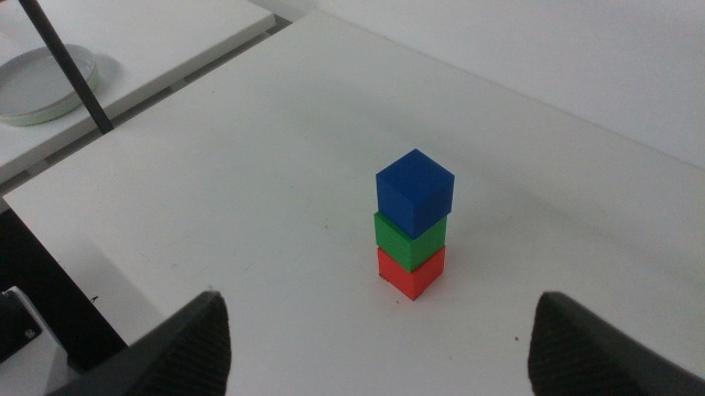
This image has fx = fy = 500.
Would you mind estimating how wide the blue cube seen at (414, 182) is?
6.9cm

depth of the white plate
79.0cm

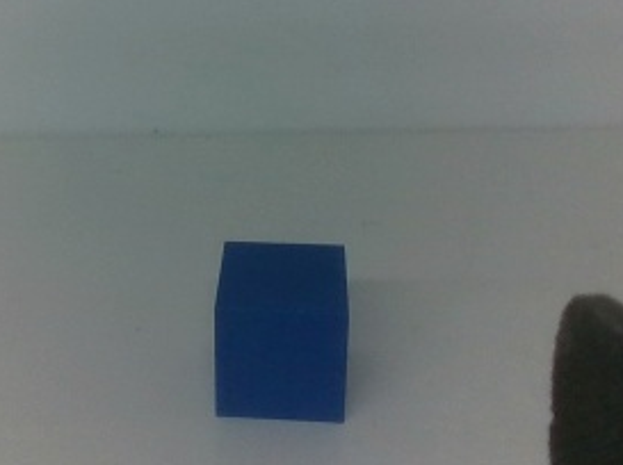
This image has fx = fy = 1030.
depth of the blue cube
40.1cm

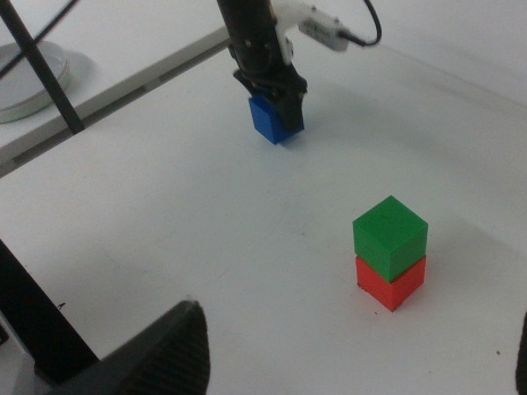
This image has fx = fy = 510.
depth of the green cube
46.8cm

